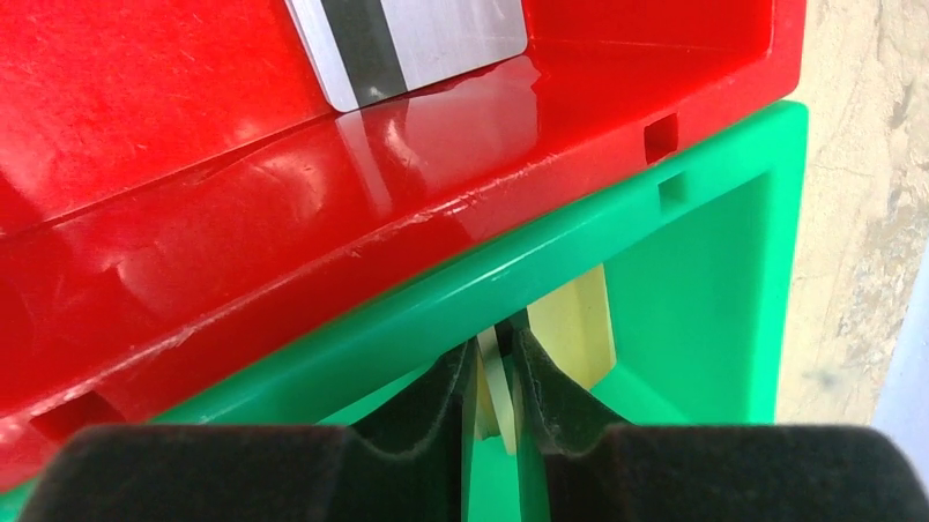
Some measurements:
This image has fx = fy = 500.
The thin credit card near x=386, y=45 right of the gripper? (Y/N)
N.
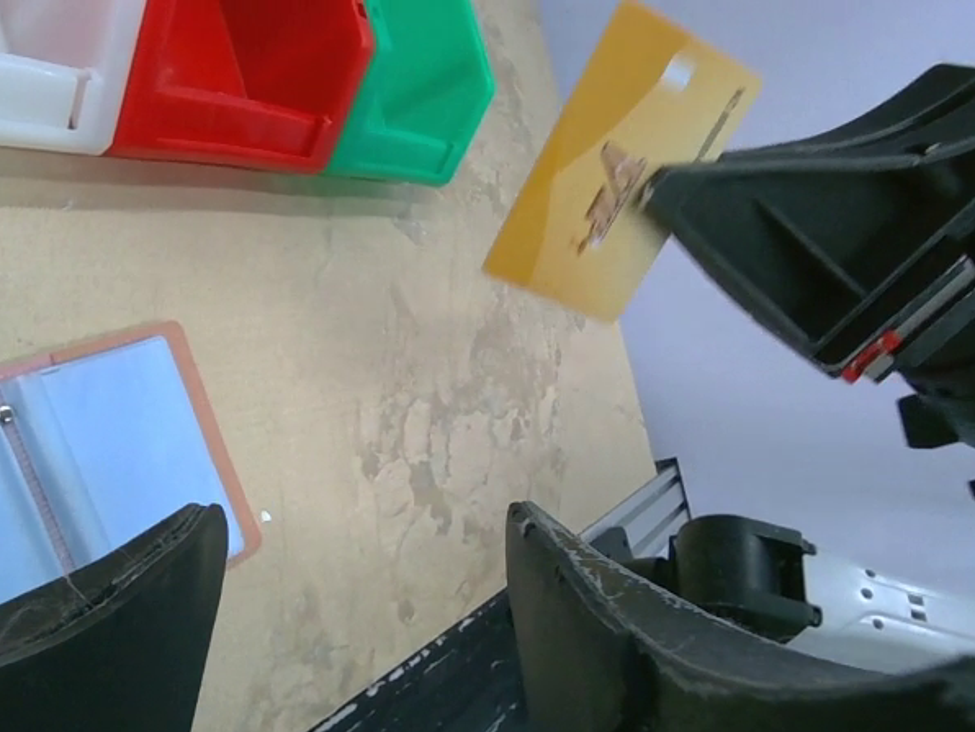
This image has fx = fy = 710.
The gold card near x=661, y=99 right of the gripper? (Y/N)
Y.
